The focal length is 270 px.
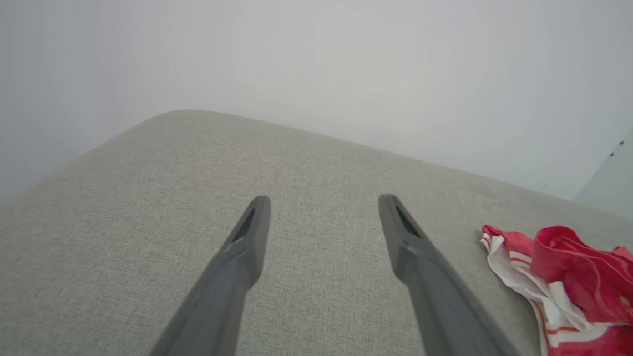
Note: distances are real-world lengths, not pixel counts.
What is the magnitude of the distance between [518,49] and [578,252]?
503 mm

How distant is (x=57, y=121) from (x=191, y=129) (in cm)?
55.8

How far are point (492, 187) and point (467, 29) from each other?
1.086 ft

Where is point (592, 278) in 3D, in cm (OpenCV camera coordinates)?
(22.5, 8.3, 20.8)

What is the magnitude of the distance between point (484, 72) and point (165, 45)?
2.326ft

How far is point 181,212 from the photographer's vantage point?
0.899ft

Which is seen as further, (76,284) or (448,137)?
(448,137)

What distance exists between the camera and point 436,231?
0.314 meters

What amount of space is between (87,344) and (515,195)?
0.554 metres

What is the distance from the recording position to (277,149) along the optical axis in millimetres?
411

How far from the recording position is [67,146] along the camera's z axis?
29.30 inches

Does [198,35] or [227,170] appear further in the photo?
[198,35]

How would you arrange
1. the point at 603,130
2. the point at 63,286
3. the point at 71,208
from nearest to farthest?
the point at 63,286 < the point at 71,208 < the point at 603,130

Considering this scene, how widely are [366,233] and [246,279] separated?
22.6 centimetres

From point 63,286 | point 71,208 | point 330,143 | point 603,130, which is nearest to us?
point 63,286

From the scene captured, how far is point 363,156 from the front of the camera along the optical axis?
44.8cm

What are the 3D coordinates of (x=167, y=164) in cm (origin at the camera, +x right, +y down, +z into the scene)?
(-18.4, -1.7, 34.1)

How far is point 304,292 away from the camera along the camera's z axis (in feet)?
0.755

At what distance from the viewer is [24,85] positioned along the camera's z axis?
2.100 ft

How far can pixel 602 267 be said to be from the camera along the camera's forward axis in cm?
20.7

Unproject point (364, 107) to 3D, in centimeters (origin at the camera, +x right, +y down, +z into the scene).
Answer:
(11.4, -16.7, 62.7)

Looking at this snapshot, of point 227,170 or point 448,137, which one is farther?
point 448,137

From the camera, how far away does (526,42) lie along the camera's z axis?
20.79 inches
